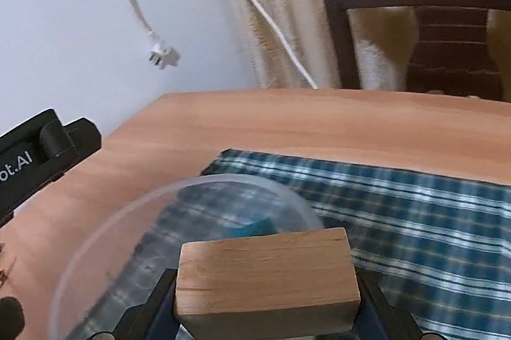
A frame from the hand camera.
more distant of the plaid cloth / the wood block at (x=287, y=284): The plaid cloth
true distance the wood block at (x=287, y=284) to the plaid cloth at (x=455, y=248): 16.3 cm
